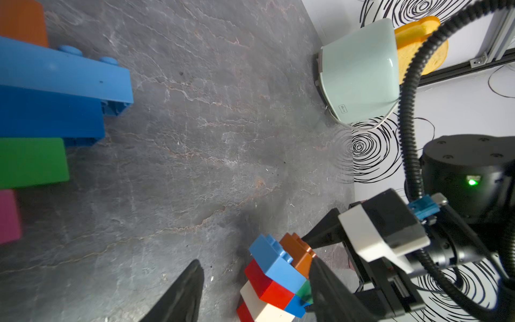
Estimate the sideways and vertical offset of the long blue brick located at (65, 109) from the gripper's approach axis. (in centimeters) left: 8.9; up: 7.1
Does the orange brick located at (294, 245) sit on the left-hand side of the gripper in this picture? No.
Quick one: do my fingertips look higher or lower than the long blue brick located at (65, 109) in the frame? Lower.
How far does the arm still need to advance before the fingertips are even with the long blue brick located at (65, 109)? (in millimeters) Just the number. 24
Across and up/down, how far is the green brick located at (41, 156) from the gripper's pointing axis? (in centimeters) left: 9.2; up: 5.6
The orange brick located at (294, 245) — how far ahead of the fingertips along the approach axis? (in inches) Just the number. 2.8
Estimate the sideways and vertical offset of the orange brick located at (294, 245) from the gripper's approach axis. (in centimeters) right: 4.1; down: 7.0
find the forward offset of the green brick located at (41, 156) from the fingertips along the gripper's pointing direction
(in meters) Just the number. 0.008
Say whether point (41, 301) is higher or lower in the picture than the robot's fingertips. Lower.
